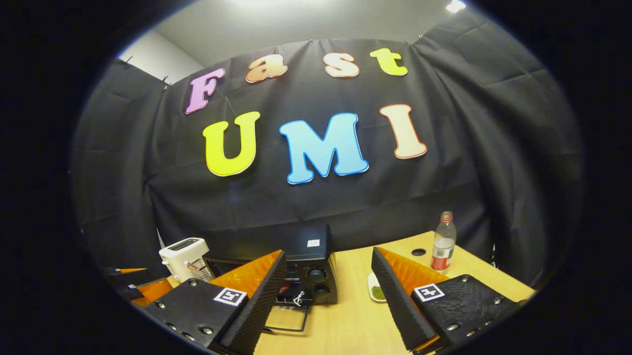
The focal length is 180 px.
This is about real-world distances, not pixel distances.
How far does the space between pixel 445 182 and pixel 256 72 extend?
1124 millimetres

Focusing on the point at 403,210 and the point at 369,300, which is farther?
the point at 403,210

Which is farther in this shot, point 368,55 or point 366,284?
point 368,55

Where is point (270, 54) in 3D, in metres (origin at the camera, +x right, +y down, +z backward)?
(-0.269, -0.793, -0.720)

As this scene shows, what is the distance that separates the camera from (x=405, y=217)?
0.643 metres

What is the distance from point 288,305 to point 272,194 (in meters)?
0.501

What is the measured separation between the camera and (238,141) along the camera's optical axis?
2.374 feet

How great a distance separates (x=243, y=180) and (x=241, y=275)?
2.256 feet

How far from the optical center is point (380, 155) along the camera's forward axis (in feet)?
2.196

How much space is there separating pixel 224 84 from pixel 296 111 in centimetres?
50.4

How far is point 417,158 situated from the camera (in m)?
0.650

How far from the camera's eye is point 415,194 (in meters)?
0.642

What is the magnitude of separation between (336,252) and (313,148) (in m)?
0.485

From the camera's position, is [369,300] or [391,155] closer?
[369,300]

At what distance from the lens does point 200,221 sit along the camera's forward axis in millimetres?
730

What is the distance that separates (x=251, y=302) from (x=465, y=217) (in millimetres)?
929

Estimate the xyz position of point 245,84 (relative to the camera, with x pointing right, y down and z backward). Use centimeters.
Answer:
(-37.4, -54.3, -72.4)

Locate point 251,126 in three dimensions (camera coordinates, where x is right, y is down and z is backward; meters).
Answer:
(-0.296, -0.259, -0.718)

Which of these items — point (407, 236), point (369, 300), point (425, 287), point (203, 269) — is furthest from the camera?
point (407, 236)

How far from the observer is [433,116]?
0.643 m

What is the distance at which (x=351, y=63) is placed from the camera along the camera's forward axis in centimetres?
69.4

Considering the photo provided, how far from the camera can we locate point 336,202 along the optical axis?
0.682 metres

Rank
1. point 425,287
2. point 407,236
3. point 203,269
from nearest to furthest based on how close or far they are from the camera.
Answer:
point 425,287 < point 203,269 < point 407,236
